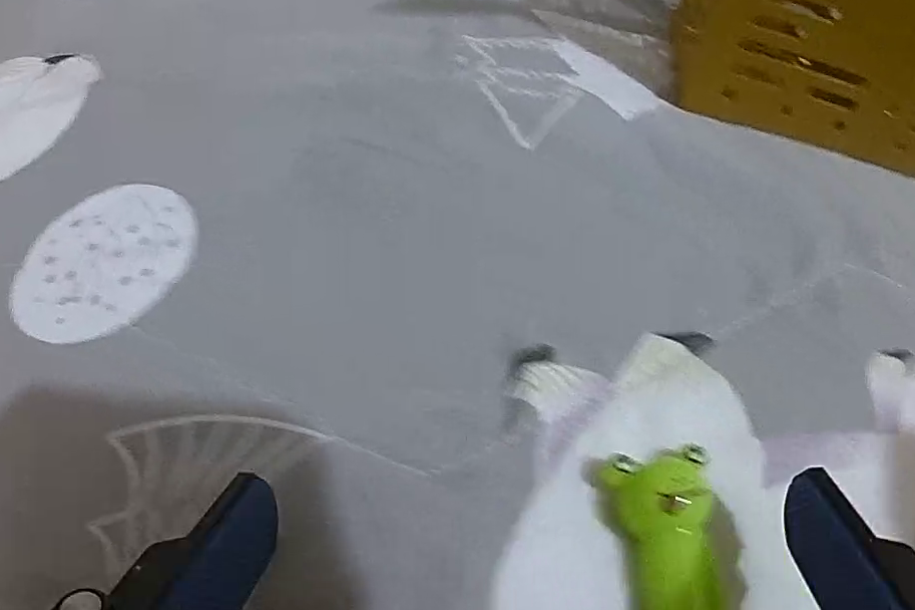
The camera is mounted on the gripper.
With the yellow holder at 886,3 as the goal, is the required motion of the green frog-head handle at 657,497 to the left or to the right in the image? right
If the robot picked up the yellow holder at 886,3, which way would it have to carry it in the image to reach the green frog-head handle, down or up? down
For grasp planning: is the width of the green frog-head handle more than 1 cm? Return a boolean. true
